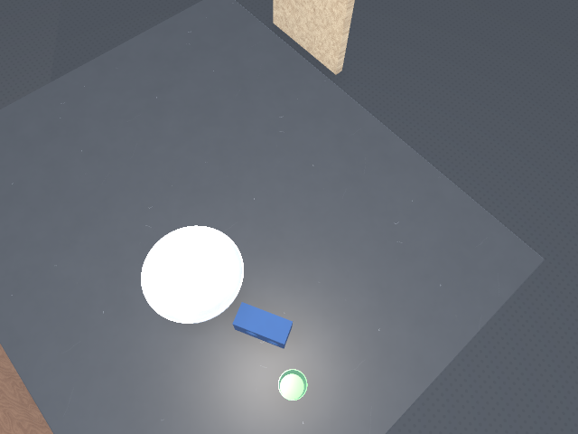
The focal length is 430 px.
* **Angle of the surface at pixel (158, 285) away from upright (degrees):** 27
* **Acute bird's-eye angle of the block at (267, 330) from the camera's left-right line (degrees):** 21
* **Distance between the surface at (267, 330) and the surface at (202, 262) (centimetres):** 19.9
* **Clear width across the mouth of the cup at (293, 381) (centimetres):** 4.7
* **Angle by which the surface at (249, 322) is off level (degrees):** 0
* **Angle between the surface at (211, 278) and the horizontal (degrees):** 0
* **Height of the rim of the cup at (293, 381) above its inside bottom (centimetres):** 4.2
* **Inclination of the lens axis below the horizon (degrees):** 64
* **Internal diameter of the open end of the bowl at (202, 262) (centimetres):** 17.5
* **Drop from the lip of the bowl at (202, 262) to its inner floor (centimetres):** 8.1
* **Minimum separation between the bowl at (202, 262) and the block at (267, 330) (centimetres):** 1.6
